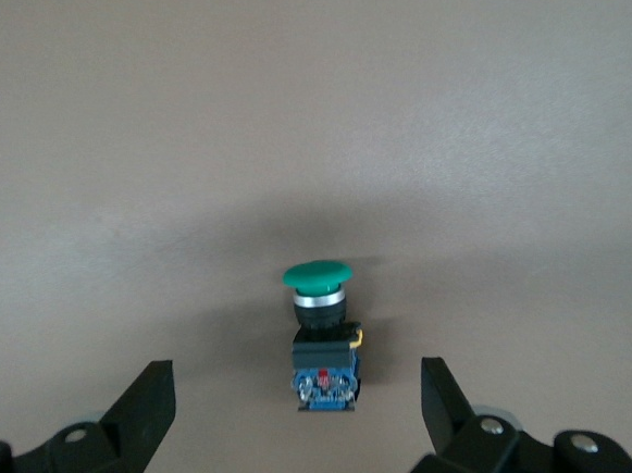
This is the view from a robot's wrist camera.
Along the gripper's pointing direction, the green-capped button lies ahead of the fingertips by 7 cm.
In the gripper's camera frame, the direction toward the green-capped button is up.
